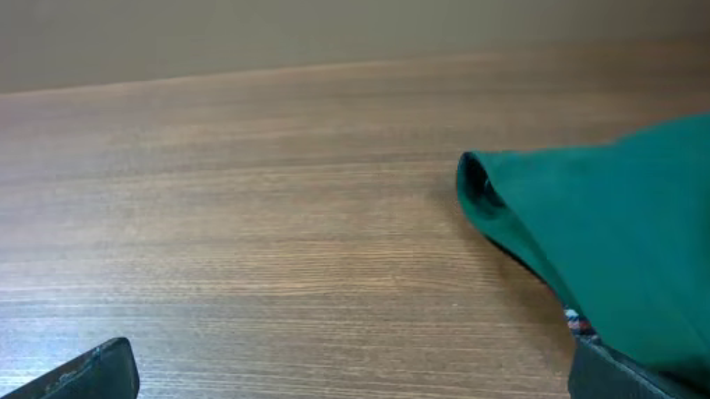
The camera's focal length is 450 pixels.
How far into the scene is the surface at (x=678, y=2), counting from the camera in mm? Roughly 528 mm
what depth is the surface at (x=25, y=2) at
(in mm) Roughly 575 mm
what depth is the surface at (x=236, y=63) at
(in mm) Roughly 611 mm
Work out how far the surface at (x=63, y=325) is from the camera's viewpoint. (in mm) Roughly 314 mm
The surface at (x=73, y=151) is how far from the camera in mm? Roughly 502 mm
